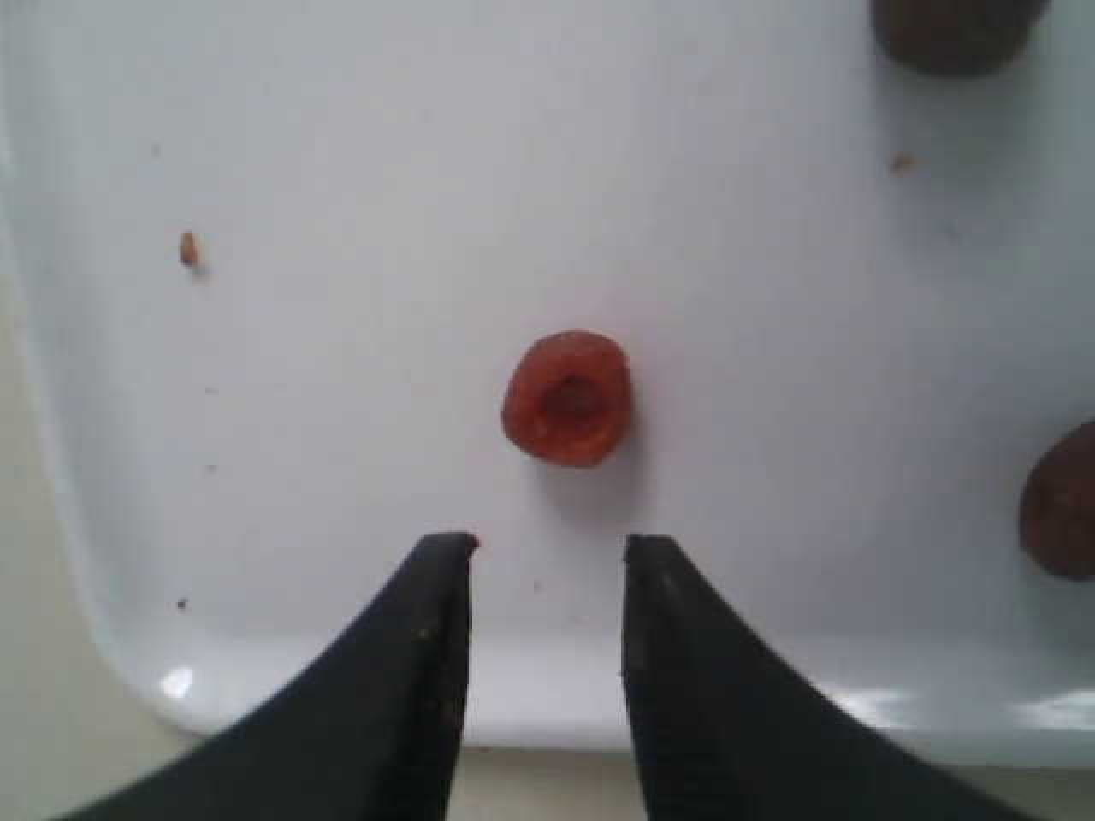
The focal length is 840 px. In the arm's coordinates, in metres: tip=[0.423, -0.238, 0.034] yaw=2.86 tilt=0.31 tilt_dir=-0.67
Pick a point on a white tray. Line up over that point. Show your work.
White tray: pixel (420, 187)
Going straight down, the gripper lands at: (624, 477)
Gap right in the image ~ -0.043 m
Gap up in the image ~ 0.055 m
Image right, in the arm's axes = (cos(yaw), sin(yaw)) = (cos(2.86), sin(2.86)) = (-0.961, 0.278)
Image up, in the arm's axes = (-sin(yaw), cos(yaw)) = (-0.278, -0.961)
Move = gap right * image right + gap up * image up = -0.043 * (-0.961, 0.278) + 0.055 * (-0.278, -0.961) = (0.026, -0.065) m
New position = tip + move = (0.423, -0.238) + (0.026, -0.065) = (0.449, -0.303) m
Distance to move = sqrt(0.026**2 + (-0.065)**2) = 0.070 m
Lined up to begin with (within 0.02 m)? 0.070 >= 0.02, so no
